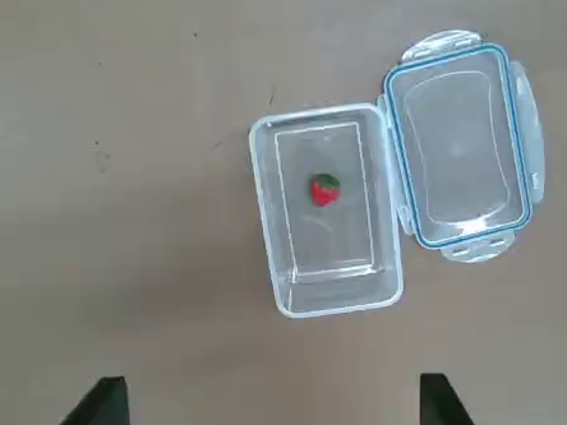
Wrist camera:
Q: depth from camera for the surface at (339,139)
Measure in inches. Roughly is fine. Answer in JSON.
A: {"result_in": 21}
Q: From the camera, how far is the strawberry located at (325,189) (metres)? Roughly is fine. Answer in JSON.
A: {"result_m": 0.52}
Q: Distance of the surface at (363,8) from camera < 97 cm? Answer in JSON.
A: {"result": true}
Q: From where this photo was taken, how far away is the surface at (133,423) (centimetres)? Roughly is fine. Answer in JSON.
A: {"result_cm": 61}
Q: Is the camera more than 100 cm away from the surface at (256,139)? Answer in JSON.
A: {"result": false}
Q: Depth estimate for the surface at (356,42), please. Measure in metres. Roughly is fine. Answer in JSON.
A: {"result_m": 0.51}
